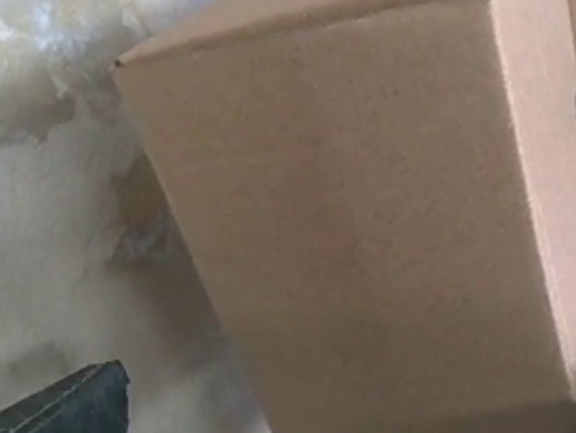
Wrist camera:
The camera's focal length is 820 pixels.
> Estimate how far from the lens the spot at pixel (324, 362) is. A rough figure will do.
~14 cm
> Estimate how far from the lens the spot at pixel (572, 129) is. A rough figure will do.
~18 cm
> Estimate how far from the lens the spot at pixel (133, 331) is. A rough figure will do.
~21 cm
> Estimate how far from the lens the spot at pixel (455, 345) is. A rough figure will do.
~13 cm
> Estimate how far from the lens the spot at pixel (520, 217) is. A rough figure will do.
~12 cm
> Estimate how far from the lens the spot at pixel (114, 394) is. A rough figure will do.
~15 cm
